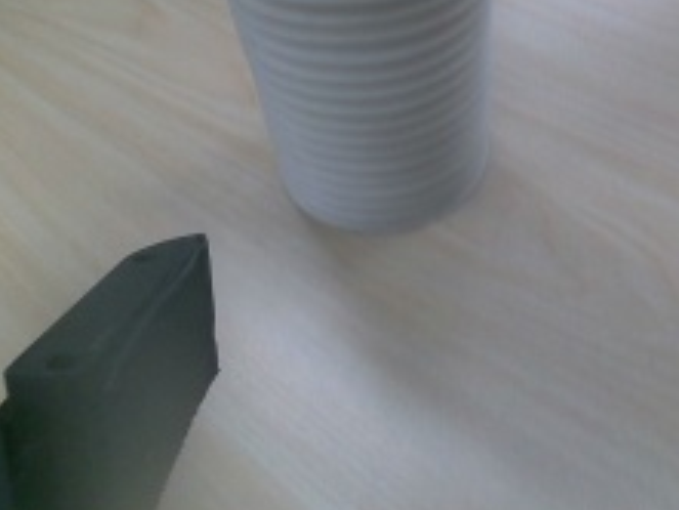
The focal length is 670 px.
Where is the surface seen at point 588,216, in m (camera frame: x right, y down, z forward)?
(0.079, -0.012, 0.205)

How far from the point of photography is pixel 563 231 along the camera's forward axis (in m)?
0.203

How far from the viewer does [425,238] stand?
0.688 ft

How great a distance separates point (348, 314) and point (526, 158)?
85 mm

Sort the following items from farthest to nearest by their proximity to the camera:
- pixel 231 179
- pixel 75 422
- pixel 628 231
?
pixel 231 179, pixel 628 231, pixel 75 422

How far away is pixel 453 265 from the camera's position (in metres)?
0.201

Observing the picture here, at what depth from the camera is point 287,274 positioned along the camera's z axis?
8.22 inches

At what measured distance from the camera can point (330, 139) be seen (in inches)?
7.43

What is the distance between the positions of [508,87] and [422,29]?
98mm

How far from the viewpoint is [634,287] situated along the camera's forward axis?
0.187m

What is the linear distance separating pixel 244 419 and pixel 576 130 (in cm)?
14.8

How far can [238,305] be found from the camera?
204mm

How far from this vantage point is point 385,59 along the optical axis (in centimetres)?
16.6

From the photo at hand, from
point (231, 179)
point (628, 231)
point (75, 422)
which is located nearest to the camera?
point (75, 422)

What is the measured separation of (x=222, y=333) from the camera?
199mm

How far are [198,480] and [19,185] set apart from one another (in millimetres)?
141

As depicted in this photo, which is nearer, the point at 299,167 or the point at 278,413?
the point at 278,413

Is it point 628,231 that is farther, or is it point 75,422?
point 628,231

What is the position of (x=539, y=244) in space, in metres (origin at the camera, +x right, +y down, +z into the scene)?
(0.062, -0.003, 0.202)

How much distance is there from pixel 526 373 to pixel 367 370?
0.043 metres

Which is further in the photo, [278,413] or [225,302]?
[225,302]

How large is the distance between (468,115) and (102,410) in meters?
0.151

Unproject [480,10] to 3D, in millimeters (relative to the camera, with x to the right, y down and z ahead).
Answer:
(38, -65, 173)
